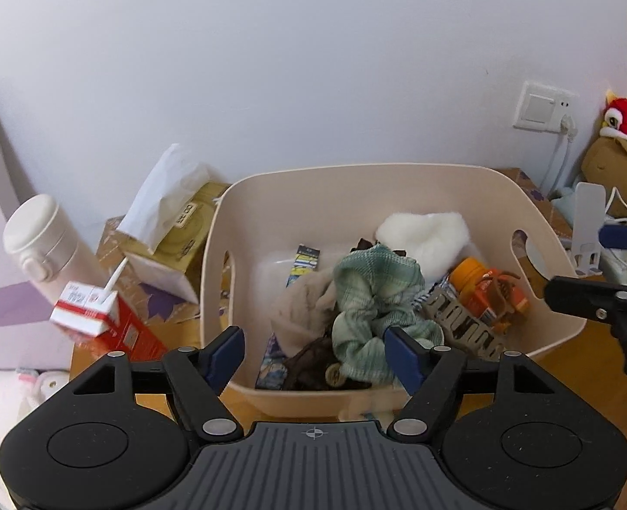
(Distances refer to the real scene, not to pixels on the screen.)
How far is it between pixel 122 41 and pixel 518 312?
52.4 centimetres

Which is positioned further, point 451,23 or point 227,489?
point 451,23

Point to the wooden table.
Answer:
[610,353]

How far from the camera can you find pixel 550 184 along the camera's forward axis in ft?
1.888

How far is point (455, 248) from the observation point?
315mm

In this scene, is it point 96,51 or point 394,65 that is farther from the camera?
point 394,65

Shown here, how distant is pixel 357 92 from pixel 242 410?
0.396 metres

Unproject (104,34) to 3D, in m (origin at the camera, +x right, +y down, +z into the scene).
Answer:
(-0.243, -0.252, 0.241)

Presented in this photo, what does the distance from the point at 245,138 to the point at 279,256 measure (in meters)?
0.169

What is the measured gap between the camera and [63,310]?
0.595 ft

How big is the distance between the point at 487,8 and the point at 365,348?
1.524 ft

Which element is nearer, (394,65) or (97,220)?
(394,65)

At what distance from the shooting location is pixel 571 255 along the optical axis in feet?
1.001

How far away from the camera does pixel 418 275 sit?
0.201 m

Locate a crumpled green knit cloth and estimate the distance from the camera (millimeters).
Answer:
[372,305], 194 millimeters

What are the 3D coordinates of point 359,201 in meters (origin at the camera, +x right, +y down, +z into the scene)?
(0.048, -0.056, 0.327)

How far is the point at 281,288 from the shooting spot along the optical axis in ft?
1.139

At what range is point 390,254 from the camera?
0.649 feet

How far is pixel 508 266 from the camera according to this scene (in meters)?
0.307
